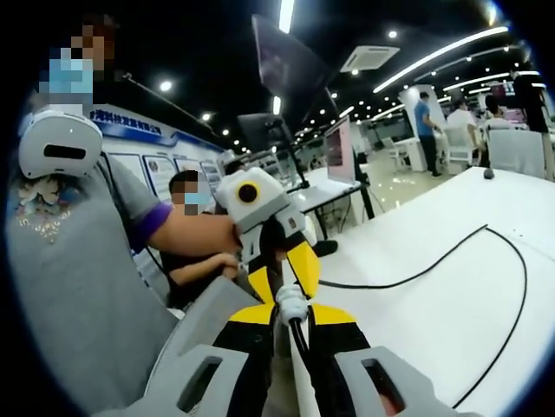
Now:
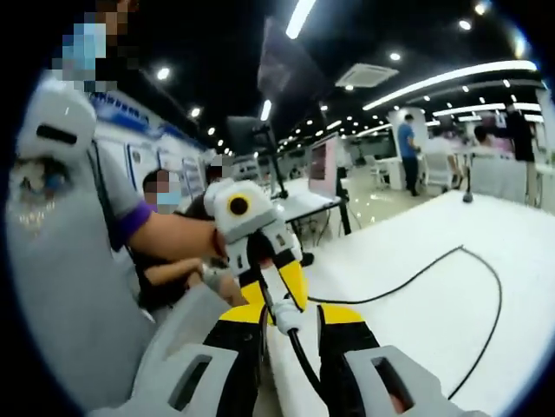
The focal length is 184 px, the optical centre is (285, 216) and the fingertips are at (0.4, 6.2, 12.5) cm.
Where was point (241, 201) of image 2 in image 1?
[249, 187]
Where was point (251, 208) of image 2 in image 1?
[261, 194]
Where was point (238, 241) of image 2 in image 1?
[252, 229]
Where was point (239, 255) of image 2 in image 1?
[252, 243]
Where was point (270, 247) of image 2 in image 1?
[283, 231]
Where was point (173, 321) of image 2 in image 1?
[190, 318]
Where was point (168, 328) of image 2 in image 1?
[185, 326]
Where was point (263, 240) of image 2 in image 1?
[277, 226]
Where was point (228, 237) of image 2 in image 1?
[242, 227]
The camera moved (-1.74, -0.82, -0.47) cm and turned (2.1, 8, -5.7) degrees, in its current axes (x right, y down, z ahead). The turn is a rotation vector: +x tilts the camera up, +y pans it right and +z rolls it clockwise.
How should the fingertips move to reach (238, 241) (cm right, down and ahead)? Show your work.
Match in image 1: (252, 229)
Lens distortion: too large to triangulate
Depth ≈ 21.4 cm
Right of the camera ≈ -5.7 cm
Down from the camera ≈ 3.0 cm
Offset = (right, down, depth) - fingertips = (-5.7, 3.0, 21.4) - (0.4, 6.2, 12.5) = (-6.1, -3.2, 8.9) cm
Would the fingertips close on that exact spot? no
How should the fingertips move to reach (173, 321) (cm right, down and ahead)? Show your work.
Match in image 1: (190, 318)
Lens distortion: too large to triangulate
Depth ≈ 21.2 cm
Right of the camera ≈ -17.5 cm
Down from the camera ≈ 16.4 cm
Offset = (right, down, depth) - fingertips = (-17.5, 16.4, 21.2) - (0.4, 6.2, 12.5) = (-17.9, 10.2, 8.7) cm
Would the fingertips close on that exact spot? no
